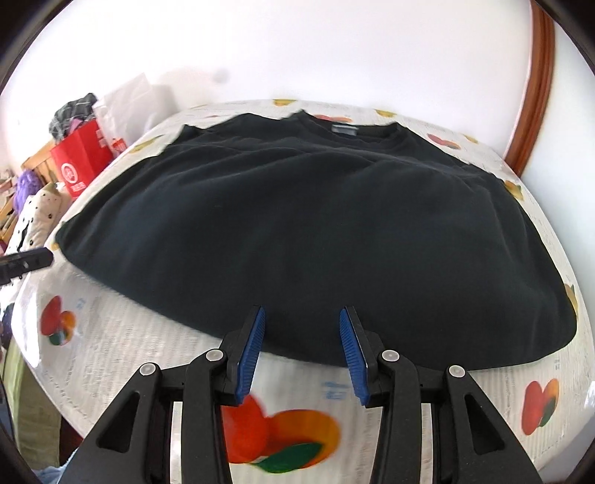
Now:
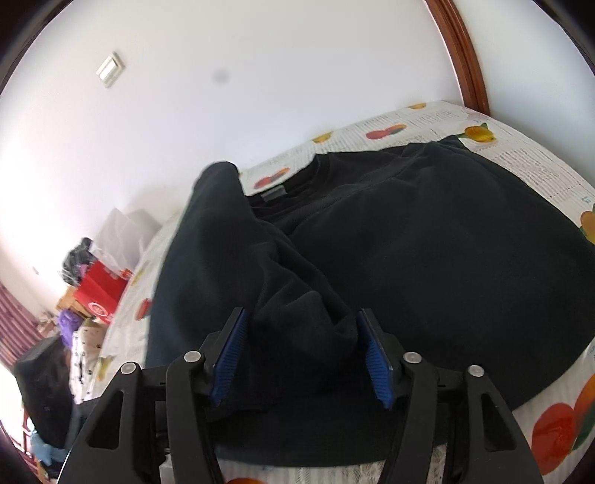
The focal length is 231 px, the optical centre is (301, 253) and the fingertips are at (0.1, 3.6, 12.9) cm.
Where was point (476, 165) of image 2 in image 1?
[518, 209]
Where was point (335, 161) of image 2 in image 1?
[410, 137]
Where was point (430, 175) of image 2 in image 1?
[485, 194]
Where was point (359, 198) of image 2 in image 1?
[434, 174]
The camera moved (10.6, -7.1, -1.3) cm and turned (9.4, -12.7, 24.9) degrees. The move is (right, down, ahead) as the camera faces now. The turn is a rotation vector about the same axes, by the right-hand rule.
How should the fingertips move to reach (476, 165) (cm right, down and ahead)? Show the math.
Same point in image 1: (518, 209)
Lens distortion: too large to triangulate
Depth by eye ~ 16.7 cm
Right of the camera ~ 17.3 cm
Down from the camera ~ -8.8 cm
From the fingertips = (right, down, depth) - fingertips = (17.3, -8.8, 16.7) - (0.1, 3.6, 12.9) = (17.2, -12.4, 3.8) cm
Is that point where the fingertips would close? no
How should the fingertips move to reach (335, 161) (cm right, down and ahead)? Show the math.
Same point in image 1: (410, 137)
Lens distortion: too large to triangulate
Depth by eye ~ 30.5 cm
Right of the camera ~ 4.8 cm
Down from the camera ~ -13.1 cm
From the fingertips = (right, down, depth) - fingertips = (4.8, -13.1, 30.5) - (0.1, 3.6, 12.9) = (4.7, -16.7, 17.6) cm
Is that point where the fingertips would close? no
